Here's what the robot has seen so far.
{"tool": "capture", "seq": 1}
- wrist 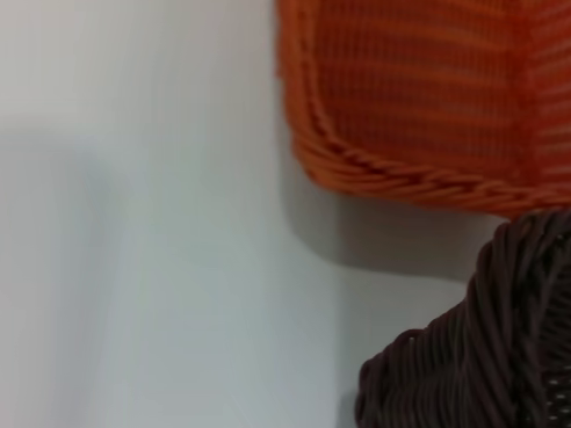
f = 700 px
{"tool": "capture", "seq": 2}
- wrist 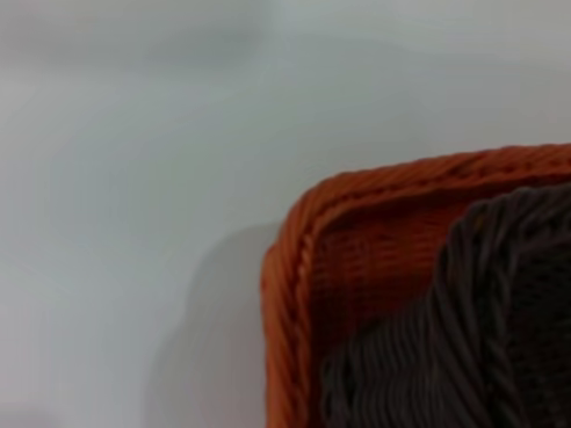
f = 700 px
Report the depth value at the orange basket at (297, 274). 0.262 meters
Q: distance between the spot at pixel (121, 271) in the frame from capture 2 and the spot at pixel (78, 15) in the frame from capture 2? 0.115 meters
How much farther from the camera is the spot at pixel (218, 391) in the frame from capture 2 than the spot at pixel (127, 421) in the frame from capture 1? 0.048 meters
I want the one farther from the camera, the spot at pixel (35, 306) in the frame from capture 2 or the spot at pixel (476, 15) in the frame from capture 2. The spot at pixel (476, 15) in the frame from capture 2
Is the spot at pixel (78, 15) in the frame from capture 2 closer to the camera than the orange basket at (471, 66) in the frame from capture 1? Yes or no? Yes
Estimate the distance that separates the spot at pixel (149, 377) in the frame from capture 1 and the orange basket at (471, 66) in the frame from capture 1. 0.241 meters
